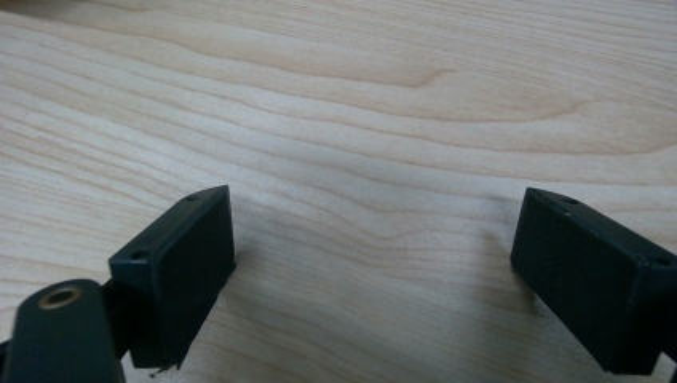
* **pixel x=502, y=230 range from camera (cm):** 10.4
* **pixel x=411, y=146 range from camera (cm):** 11.8
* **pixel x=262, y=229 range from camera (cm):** 10.5
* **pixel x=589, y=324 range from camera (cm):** 6.7
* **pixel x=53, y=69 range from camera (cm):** 13.8
